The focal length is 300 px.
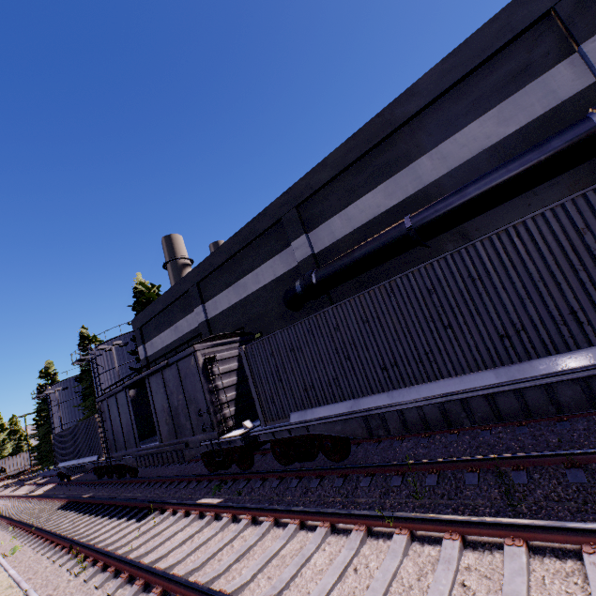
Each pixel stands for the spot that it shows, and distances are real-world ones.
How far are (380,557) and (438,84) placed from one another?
13.0 m

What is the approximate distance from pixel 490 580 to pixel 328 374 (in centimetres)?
491

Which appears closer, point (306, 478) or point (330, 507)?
point (330, 507)

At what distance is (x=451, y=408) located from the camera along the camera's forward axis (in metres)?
6.09

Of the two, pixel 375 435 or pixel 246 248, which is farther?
pixel 246 248

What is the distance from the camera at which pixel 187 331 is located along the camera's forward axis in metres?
20.7

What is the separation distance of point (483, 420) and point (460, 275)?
9.29 feet

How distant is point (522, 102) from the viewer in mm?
9011

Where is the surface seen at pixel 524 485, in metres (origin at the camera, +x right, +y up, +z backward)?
(3.75, -3.11, -4.98)

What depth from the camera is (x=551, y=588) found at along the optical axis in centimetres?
315

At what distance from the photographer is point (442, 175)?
1044 cm

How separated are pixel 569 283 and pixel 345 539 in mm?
5725

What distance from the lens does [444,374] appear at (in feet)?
20.5

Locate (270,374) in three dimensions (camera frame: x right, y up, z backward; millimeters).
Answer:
(-845, -2383, -9318)

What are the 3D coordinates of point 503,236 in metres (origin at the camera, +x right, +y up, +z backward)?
(3.80, 1.15, -5.54)

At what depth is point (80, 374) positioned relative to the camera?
40.0 m

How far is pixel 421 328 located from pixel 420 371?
94cm

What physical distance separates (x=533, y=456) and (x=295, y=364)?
550 cm

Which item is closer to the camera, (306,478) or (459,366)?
(459,366)

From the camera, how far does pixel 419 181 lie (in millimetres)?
10931

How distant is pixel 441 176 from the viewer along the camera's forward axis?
10.5 metres

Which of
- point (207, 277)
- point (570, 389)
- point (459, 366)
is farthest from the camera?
point (207, 277)

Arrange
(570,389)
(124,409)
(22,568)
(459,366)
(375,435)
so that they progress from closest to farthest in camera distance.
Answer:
(570,389) < (459,366) < (375,435) < (22,568) < (124,409)
